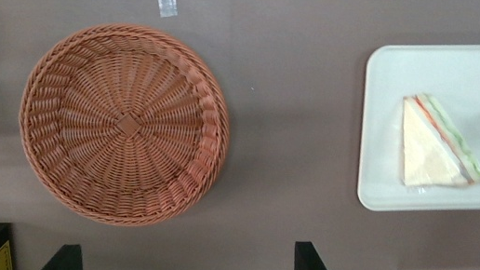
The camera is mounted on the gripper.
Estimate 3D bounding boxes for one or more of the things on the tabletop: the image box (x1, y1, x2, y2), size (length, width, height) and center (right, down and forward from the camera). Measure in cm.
- round wicker basket: [20, 24, 229, 226]; [28.6, 28.3, 5.9]; [-16.6, -1.3, 52.7] cm

